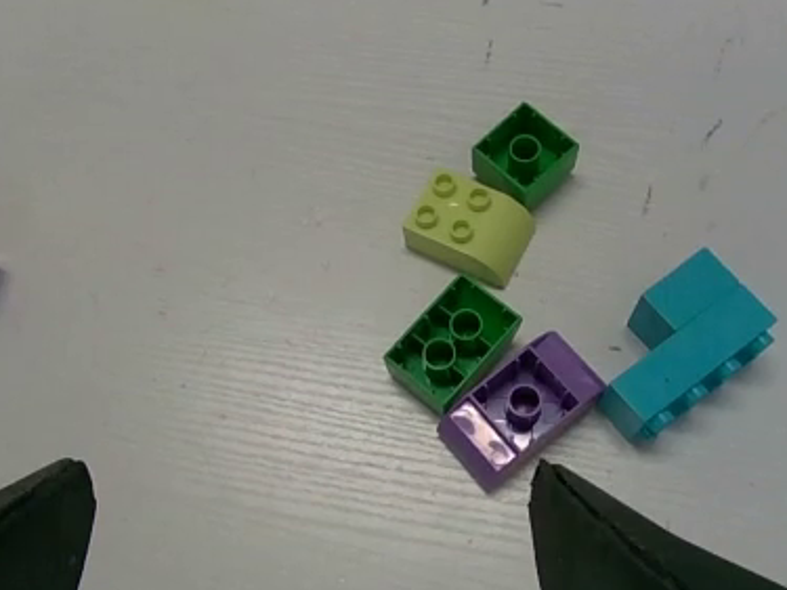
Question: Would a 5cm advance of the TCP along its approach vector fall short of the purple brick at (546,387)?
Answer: Yes

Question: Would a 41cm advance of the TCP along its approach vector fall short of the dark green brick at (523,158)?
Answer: No

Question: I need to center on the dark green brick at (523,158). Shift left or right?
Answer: Right

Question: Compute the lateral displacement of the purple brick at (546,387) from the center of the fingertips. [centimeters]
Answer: Right: 8.5cm

